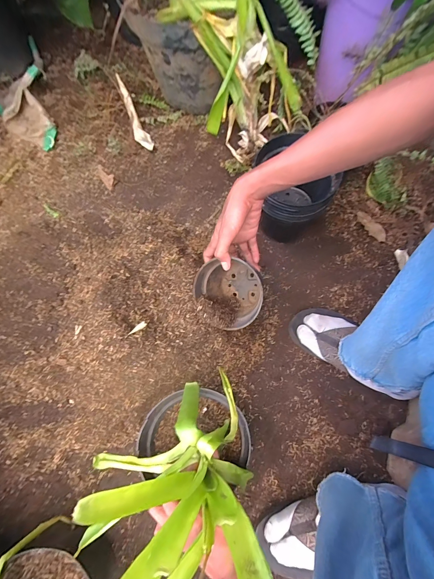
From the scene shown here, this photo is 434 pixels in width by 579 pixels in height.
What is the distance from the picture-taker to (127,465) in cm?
37.2

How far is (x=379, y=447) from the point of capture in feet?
1.33

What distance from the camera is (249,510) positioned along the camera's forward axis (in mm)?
442

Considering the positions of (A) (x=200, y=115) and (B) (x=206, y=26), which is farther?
(A) (x=200, y=115)

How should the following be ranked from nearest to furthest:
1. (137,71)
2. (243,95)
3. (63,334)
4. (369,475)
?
(369,475), (63,334), (243,95), (137,71)

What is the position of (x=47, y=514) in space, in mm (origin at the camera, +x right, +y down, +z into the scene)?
(-316, 424, 459)

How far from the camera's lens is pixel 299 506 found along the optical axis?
407mm

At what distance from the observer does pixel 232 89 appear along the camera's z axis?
702 mm

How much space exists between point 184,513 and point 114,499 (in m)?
0.07

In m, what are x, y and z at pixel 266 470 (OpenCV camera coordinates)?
(0.099, 0.361, 0.468)

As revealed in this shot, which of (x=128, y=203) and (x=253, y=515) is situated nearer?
(x=253, y=515)

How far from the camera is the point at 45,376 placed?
545mm

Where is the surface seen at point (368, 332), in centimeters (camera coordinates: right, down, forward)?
(22.2, 6.6, 36.3)

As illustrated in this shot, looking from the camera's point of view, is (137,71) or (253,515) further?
(137,71)

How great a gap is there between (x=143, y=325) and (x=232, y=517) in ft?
1.11

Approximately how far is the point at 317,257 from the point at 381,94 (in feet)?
1.33

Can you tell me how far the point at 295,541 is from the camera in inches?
15.08

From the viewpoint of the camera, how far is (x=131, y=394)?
49.9 centimetres

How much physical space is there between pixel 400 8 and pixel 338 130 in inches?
14.33

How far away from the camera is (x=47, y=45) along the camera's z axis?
118.3 cm

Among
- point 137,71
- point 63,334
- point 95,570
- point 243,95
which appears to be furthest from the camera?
point 137,71

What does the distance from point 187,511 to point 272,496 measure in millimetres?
299

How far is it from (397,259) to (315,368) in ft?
1.16
